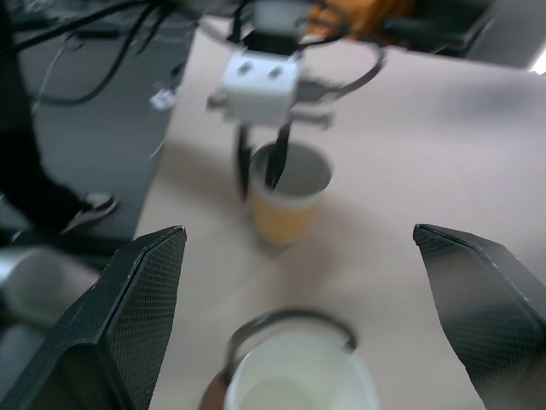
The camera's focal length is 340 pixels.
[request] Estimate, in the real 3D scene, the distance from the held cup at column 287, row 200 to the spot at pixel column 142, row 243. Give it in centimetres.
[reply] 20.0 centimetres
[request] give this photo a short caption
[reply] robot grippers and cups at a pale table
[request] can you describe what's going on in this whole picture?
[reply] a robot gripper with dark fingers is at or around a cup with a yellowish lower part on a pale table. another cup, white with a dark curved piece behind it, is at the bottom of the view between two dark textured fingers. someone's leg and shoe show on the left, and the background is blurry with some cables.
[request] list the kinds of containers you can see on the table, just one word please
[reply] cups
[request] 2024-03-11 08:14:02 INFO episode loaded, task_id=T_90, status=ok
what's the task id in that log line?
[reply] the task id is T_90.
